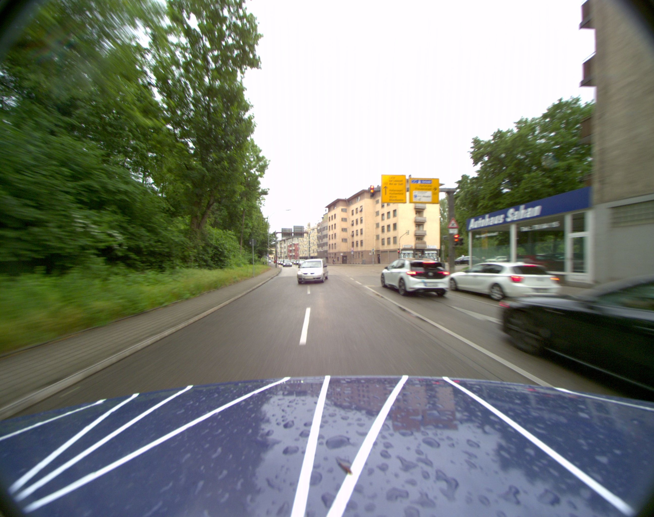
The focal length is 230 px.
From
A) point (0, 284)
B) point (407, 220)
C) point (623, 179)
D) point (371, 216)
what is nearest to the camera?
point (0, 284)

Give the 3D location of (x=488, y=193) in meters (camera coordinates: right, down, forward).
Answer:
(15.23, -6.40, 21.83)

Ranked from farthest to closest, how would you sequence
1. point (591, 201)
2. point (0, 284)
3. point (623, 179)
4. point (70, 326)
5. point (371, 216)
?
point (371, 216), point (591, 201), point (623, 179), point (0, 284), point (70, 326)

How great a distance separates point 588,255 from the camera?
10.1 m

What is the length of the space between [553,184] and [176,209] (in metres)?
44.5

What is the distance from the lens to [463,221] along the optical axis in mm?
23635

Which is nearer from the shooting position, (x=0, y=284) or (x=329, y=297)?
(x=0, y=284)

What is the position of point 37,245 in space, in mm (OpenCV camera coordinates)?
(-8002, -430, 6311)

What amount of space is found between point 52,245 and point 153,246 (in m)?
5.60

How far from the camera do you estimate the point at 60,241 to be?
6.97 metres

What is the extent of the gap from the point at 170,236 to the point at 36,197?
603cm

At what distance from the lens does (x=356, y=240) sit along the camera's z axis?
6072cm

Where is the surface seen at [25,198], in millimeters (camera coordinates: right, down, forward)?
(-9158, -1894, 6952)

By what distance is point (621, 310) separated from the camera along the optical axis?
99.1 inches

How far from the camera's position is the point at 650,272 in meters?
8.24

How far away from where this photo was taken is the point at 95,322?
5.13 meters

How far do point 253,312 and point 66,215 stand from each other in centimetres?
813

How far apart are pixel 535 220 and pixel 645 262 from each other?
15.7 feet

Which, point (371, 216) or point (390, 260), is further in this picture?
point (371, 216)

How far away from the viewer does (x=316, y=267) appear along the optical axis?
17004mm

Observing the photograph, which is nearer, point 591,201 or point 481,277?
point 481,277

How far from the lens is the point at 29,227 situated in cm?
675

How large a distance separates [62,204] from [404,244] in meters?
47.4
